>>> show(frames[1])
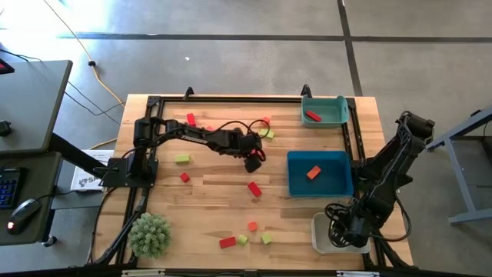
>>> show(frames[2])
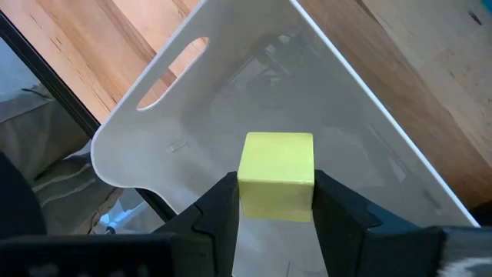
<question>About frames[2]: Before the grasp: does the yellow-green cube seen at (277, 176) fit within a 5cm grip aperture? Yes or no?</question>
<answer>yes</answer>
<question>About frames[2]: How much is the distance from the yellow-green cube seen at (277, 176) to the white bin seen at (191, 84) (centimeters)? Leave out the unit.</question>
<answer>13.7</answer>
